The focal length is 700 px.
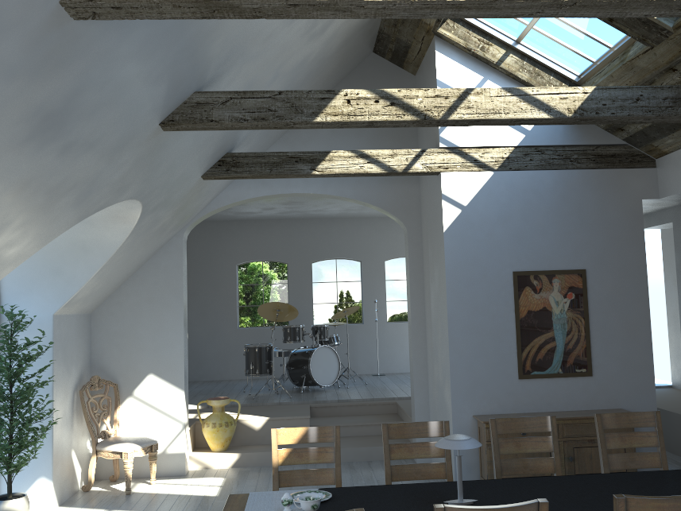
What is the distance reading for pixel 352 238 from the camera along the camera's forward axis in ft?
43.7

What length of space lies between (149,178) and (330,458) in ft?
8.64

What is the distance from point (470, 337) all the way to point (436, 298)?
694 millimetres

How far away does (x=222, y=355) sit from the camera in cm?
1306

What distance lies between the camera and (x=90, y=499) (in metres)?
7.01

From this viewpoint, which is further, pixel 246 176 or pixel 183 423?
pixel 183 423

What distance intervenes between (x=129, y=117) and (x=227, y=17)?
1535 mm

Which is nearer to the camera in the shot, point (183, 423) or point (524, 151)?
point (524, 151)

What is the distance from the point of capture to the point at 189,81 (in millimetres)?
4674

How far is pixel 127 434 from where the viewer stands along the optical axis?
7862mm

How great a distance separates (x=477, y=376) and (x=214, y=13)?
4762 millimetres

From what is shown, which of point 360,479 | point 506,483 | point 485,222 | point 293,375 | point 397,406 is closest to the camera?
point 506,483

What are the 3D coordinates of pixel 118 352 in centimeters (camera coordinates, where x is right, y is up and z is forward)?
(-247, -108, 792)

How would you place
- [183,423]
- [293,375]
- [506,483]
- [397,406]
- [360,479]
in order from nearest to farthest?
[506,483]
[360,479]
[183,423]
[397,406]
[293,375]

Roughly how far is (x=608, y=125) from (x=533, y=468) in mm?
3708

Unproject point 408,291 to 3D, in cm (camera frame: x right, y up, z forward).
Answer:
(79, -42, 828)

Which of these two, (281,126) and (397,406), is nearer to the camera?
(281,126)

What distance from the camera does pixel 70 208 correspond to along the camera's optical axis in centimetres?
487

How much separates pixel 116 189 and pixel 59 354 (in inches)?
94.8

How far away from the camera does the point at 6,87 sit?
10.2 ft

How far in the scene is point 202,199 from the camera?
25.1 feet

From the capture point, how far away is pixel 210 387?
39.0ft

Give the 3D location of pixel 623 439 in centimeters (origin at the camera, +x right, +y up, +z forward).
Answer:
(196, -127, 488)
